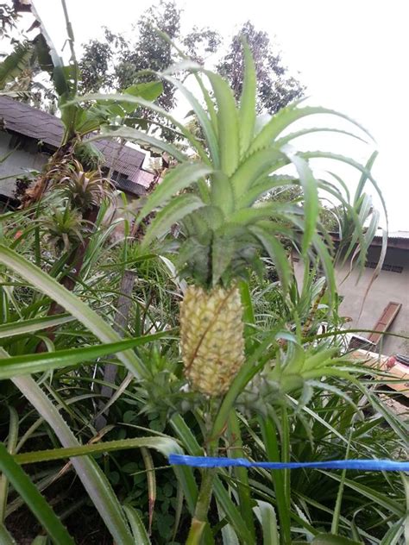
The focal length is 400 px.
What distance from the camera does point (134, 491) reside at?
1.55 metres

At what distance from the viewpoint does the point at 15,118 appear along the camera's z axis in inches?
553

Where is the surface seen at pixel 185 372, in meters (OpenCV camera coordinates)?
(-0.04, 0.18, 0.74)

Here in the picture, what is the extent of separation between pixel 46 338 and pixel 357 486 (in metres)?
1.19

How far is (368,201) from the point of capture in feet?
4.68

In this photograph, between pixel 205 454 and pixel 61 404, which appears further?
pixel 61 404

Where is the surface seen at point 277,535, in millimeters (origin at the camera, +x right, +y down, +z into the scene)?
(193, 698, 1071)

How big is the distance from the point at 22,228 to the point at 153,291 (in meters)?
1.00

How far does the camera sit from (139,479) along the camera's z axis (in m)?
1.52

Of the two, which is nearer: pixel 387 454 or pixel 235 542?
pixel 235 542

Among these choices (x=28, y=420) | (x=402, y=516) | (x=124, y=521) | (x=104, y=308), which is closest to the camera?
(x=124, y=521)

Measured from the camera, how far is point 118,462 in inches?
64.4

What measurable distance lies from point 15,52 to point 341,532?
16.4 feet

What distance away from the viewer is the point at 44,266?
9.11 ft

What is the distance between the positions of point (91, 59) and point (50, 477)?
77.0 ft

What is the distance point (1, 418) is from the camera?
161 cm

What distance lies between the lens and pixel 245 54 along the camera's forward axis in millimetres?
704

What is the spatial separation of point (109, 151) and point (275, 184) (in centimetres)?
1503

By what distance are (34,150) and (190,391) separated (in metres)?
15.1

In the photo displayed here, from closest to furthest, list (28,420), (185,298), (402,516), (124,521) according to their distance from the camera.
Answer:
(185,298), (124,521), (402,516), (28,420)

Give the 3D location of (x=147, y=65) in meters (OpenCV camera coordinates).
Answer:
(-2.96, -10.88, 21.22)

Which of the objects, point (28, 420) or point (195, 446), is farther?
point (28, 420)

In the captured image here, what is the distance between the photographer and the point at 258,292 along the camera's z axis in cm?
335
